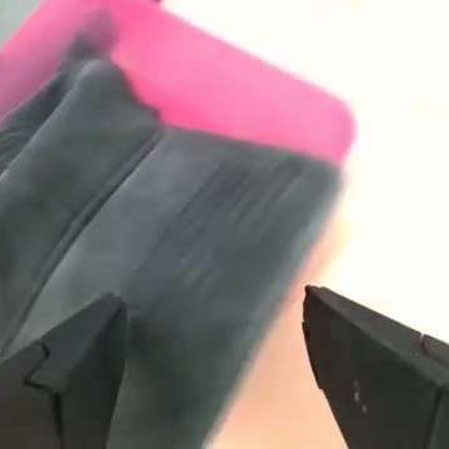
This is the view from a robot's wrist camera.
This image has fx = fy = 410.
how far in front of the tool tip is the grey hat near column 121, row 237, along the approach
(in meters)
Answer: 0.053 m.
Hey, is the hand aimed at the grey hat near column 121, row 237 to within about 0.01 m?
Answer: No.
